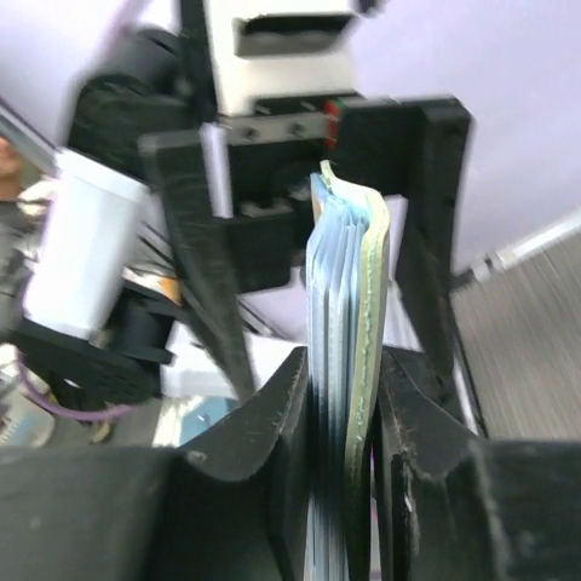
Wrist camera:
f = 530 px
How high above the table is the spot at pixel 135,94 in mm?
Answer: It's 472mm up.
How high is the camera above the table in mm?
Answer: It's 494mm up.
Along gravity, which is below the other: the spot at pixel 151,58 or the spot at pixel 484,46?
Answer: It's the spot at pixel 484,46.
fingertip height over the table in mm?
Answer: I'd estimate 402mm.
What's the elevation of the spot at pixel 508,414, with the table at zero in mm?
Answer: Its height is 0mm.
